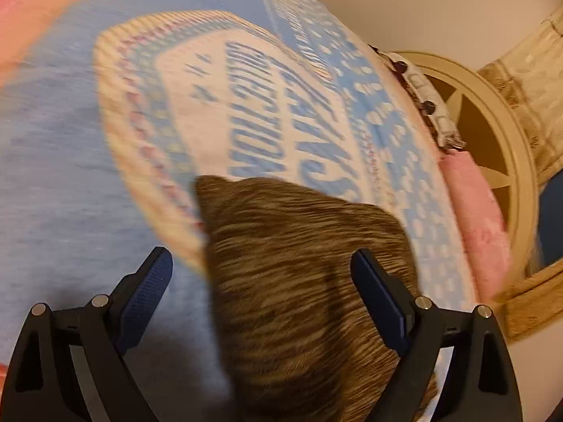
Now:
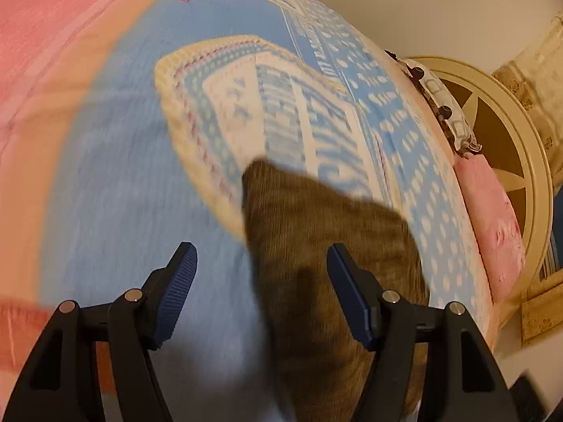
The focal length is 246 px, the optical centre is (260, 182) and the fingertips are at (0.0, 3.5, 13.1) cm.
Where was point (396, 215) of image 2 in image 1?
[395, 220]
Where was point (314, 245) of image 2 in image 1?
[301, 257]
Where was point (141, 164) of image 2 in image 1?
[61, 158]
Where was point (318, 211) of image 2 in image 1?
[305, 220]
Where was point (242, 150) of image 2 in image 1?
[199, 140]
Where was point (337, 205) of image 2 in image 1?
[330, 212]
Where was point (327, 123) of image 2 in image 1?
[310, 111]
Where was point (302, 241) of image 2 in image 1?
[285, 255]
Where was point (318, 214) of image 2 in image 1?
[305, 224]
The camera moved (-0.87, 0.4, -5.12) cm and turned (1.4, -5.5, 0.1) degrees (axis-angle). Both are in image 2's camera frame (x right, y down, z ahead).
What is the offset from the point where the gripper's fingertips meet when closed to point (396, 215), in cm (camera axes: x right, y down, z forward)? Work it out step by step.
Same point in image 1: (395, 220)
Lens distortion: too large to triangulate
Depth by eye ≈ 23.8 cm
Right of the camera ≈ 15.0 cm
Down from the camera ≈ 3.6 cm
From the fingertips = (right, down, depth) - fingertips = (15.0, 3.6, 23.8) - (0.0, 3.5, 13.1) = (15.0, 0.1, 10.7) cm
If I closed now, would that point be between the fingertips? no
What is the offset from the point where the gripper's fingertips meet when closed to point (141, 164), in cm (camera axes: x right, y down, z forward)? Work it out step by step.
Same point in image 1: (61, 158)
Lens distortion: too large to triangulate
Depth by eye ≈ 15.1 cm
Right of the camera ≈ -8.0 cm
Down from the camera ≈ -1.2 cm
From the fingertips = (right, down, depth) - fingertips = (-8.0, -1.2, 15.1) - (0.0, 3.5, 13.1) = (-8.0, -4.7, 2.0) cm
If I closed now, would that point be between the fingertips? no
